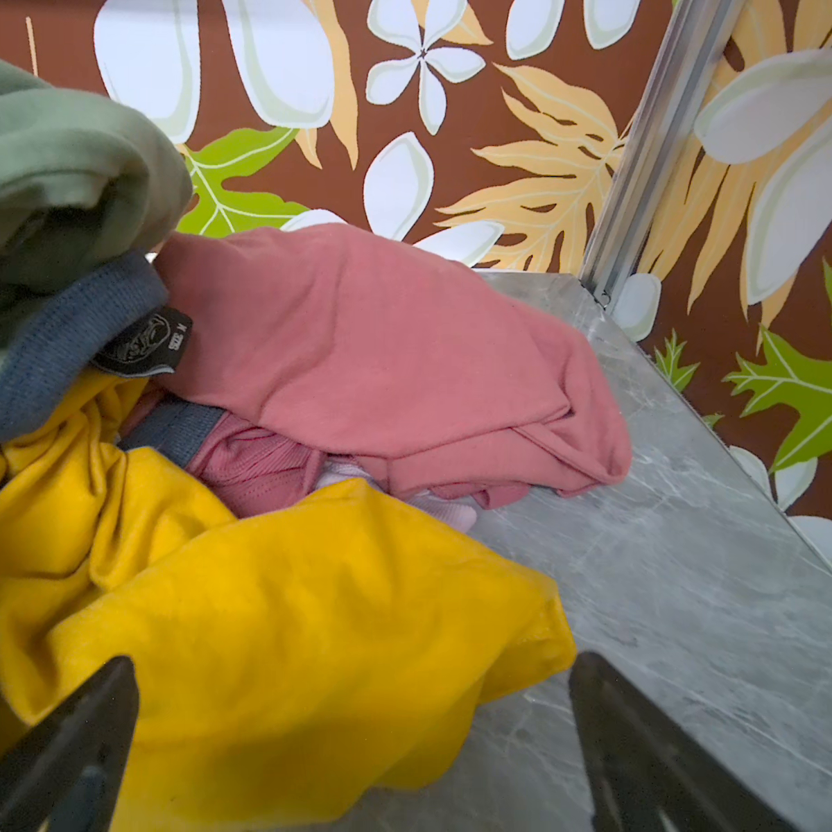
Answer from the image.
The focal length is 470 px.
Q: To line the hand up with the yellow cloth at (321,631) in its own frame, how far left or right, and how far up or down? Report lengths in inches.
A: It's 0.3 in left and 1.0 in down.
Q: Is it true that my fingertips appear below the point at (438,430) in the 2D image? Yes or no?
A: Yes.
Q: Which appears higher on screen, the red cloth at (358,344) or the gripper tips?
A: The red cloth at (358,344) is higher in the image.
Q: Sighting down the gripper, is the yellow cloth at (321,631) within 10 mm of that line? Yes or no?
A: No
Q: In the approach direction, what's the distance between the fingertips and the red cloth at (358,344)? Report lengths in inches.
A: I'd say 6.2 in.
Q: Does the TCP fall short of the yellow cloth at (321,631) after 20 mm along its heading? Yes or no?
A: Yes
